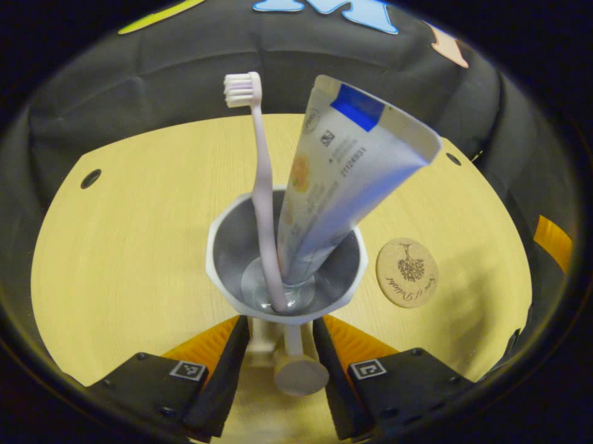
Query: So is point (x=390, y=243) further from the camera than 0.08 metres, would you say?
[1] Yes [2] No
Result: 1
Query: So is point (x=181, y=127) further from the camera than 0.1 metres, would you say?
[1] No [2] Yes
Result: 2
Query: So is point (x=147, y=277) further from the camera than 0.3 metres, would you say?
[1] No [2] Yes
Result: 1
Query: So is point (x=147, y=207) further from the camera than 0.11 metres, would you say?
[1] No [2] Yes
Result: 2
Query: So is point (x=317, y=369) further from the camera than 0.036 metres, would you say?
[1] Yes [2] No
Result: 1
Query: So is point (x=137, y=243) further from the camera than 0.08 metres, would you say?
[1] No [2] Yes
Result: 2
